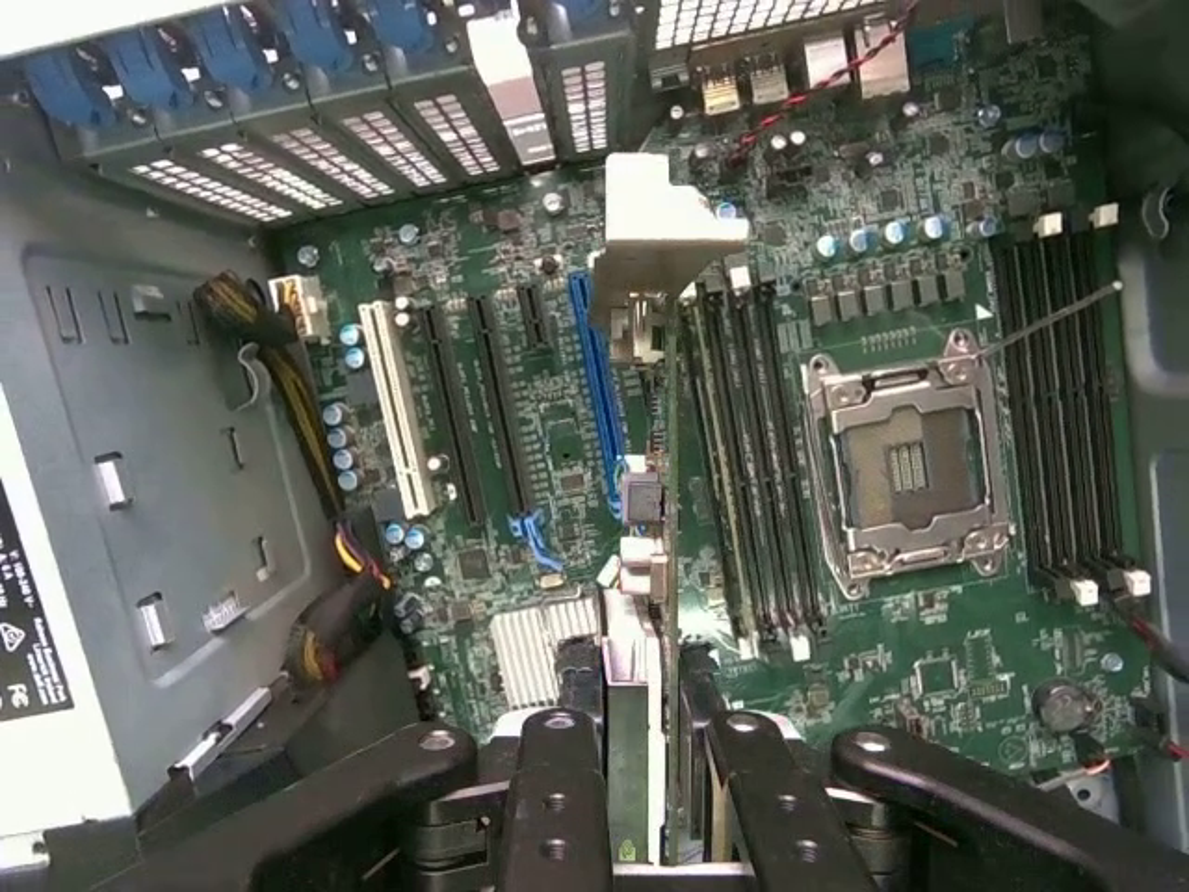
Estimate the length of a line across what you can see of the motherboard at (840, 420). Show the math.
Real span ≈ 31.7 cm
Opposite edges: (348, 500), (1122, 375)
Span in the image = √((1122 - 348)² + (500 - 375)²) = 784 px
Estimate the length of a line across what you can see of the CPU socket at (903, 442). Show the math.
Real span ≈ 8.4 cm
Opposite edges: (891, 366), (925, 568)
Span in the image = √((925 - 891)² + (568 - 366)²) = 205 px
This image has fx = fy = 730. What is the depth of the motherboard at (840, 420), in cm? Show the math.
Depth = focal length × real span / span in the image = 730 × 31.7 / 784 = 29.5 cm
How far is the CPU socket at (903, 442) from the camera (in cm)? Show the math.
Depth = focal length × real span / span in the image = 730 × 8.4 / 205 = 29.9 cm
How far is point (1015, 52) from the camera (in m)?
0.270
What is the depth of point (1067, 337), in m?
0.284
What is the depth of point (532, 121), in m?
0.231
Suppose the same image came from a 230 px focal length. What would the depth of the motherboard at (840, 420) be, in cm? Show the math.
Depth = focal length × real span / span in the image = 230 × 31.7 / 784 = 9.3 cm
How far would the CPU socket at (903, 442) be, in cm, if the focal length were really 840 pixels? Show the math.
Depth = focal length × real span / span in the image = 840 × 8.4 / 205 = 34.4 cm
